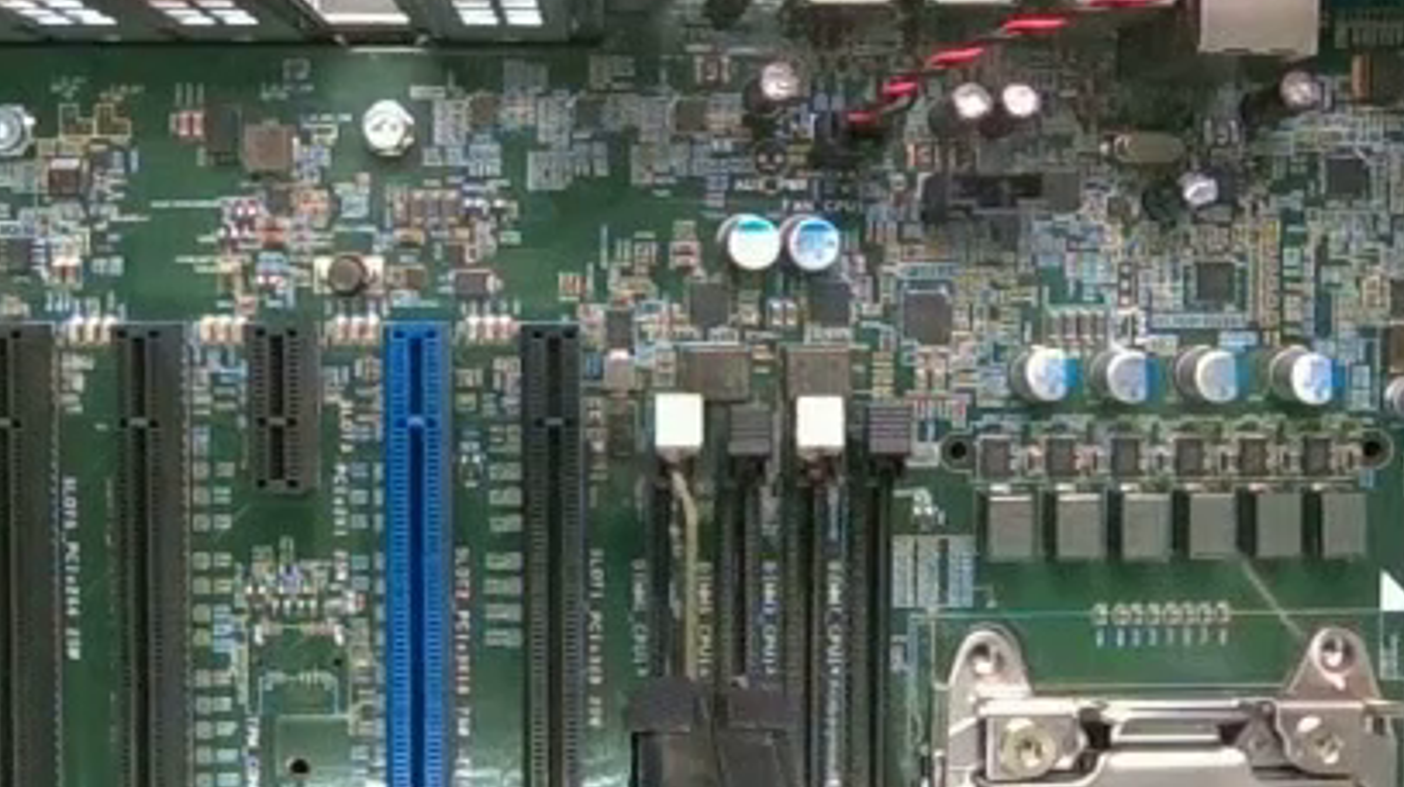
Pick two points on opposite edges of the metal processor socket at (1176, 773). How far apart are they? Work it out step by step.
True size ≈ 7.4 cm
Edges: (939, 762), (1397, 785)
Size in the image = √((1397 - 939)² + (785 - 762)²) = 459 px
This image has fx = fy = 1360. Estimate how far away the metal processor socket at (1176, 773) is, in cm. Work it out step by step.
Distance = focal length × true size / size in the image = 1360 × 7.4 / 459 = 21.9 cm
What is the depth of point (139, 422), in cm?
20.2
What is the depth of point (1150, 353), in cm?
20.9
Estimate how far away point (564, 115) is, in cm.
21.0
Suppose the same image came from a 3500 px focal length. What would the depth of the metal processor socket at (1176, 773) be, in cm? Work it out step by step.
Distance = focal length × true size / size in the image = 3500 × 7.4 / 459 = 56.4 cm
